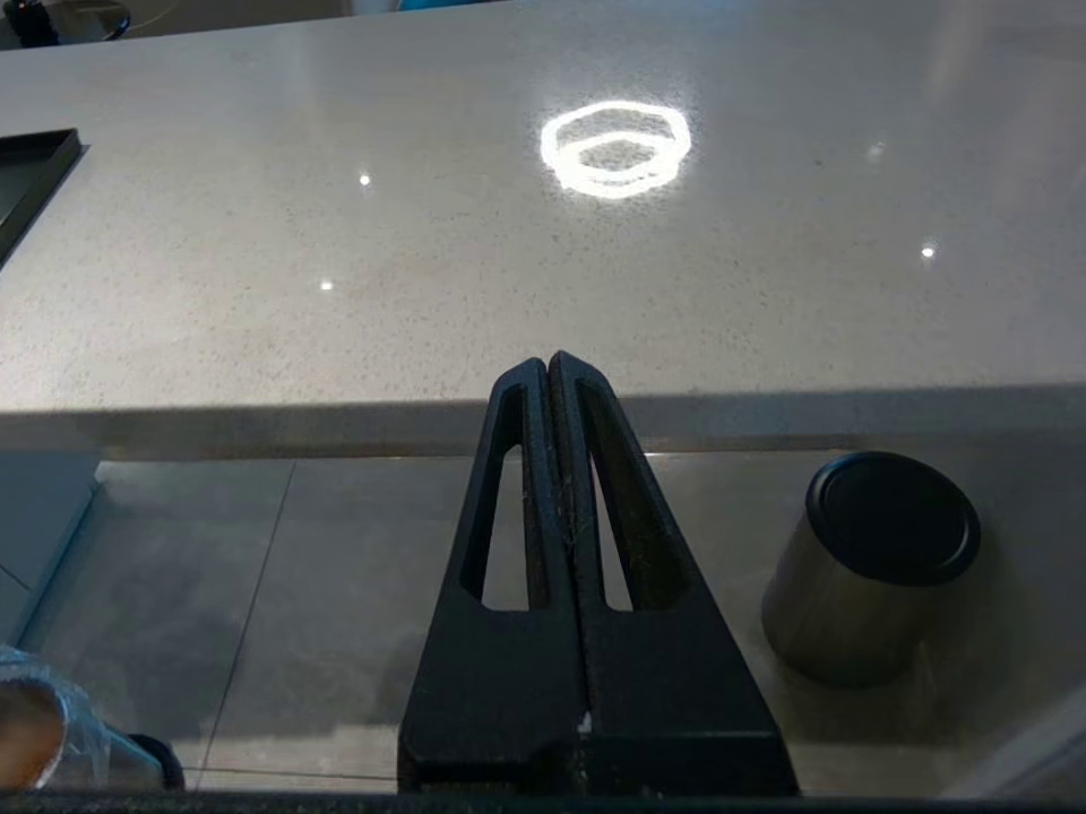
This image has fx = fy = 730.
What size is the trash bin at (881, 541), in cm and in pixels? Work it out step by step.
Actual size: about 34.9 cm
Edge pixels: (813, 678), (921, 463)
Apparent size = sqrt((921 - 813)^2 + (678 - 463)^2) = 241 px
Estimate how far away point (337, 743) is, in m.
1.081
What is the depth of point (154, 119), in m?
0.697
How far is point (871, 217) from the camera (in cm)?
47.4
